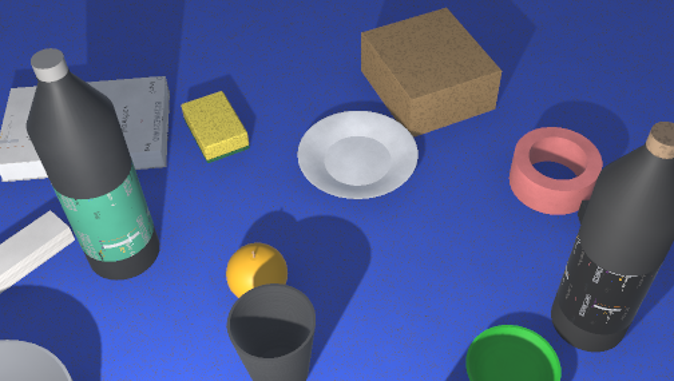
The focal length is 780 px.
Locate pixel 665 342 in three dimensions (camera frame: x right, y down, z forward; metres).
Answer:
(0.378, 0.176, 0.880)

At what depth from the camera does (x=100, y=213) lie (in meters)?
0.858

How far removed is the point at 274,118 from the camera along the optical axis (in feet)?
3.710

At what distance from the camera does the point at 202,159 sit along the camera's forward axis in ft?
3.548

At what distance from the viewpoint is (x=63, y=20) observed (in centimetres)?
128.7

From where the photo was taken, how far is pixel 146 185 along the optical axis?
41.50 inches

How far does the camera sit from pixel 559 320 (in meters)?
0.877

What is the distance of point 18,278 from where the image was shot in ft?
3.142

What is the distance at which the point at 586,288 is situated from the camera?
80.0 cm

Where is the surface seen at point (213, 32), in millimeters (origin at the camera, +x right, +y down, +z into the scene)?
(-198, -253, 1260)

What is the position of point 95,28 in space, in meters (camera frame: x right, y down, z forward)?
(-0.389, -0.261, 1.272)

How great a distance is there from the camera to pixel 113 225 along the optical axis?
2.884 feet
